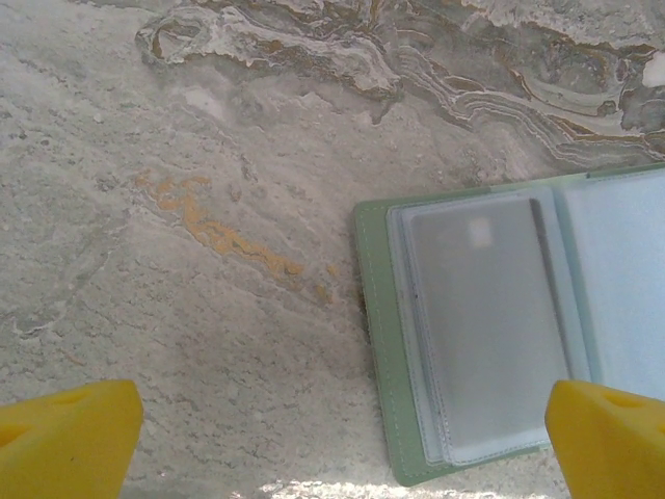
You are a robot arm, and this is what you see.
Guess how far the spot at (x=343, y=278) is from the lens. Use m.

About 0.158 meters

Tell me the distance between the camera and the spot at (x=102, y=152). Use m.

About 0.153 meters

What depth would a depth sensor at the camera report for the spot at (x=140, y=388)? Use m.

About 0.146 meters

